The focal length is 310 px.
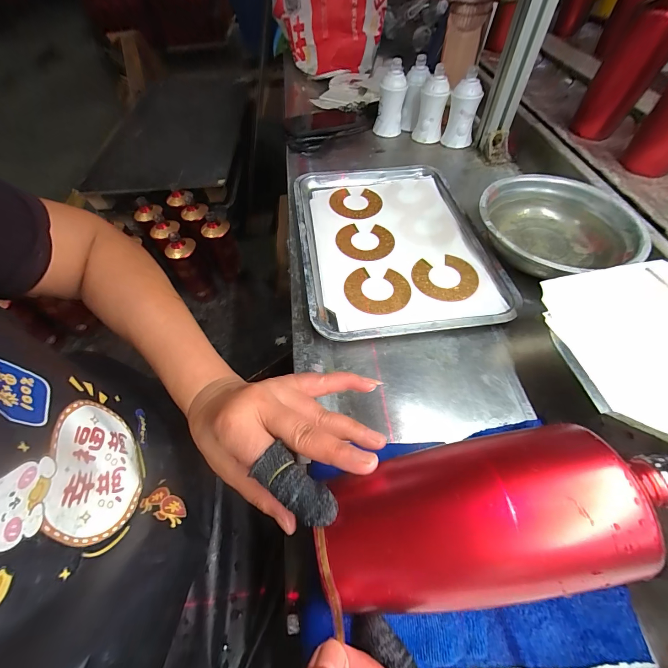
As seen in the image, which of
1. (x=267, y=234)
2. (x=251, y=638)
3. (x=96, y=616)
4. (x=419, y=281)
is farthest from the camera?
(x=267, y=234)

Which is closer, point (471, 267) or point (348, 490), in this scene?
point (348, 490)

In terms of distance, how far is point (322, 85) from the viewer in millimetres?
835

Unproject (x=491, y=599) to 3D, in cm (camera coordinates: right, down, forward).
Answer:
(8.2, 13.9, 16.3)

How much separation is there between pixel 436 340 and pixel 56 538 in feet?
1.140

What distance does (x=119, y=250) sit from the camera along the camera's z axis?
30.3cm

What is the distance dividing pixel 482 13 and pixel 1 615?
0.928 m

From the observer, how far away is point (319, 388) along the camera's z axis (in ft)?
0.794

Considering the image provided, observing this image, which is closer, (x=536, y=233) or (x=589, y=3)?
(x=536, y=233)

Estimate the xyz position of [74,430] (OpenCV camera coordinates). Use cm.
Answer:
(-15.9, 5.9, 19.2)

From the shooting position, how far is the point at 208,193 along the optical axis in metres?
1.495

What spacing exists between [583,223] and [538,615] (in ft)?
1.539

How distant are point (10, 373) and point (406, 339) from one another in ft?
1.074

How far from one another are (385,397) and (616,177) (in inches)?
21.66

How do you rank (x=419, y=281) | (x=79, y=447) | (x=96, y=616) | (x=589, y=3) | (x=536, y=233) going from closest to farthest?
1. (x=96, y=616)
2. (x=79, y=447)
3. (x=419, y=281)
4. (x=536, y=233)
5. (x=589, y=3)

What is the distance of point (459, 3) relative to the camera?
1.856 feet

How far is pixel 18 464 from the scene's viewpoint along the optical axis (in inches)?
5.88

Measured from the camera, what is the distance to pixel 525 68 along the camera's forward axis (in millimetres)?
501

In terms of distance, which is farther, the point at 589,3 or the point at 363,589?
the point at 589,3

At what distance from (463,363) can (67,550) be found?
0.351m

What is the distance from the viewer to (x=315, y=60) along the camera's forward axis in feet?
2.723

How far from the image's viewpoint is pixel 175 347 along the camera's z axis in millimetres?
274

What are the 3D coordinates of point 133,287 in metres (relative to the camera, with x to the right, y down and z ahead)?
(-0.187, -0.044, 0.291)
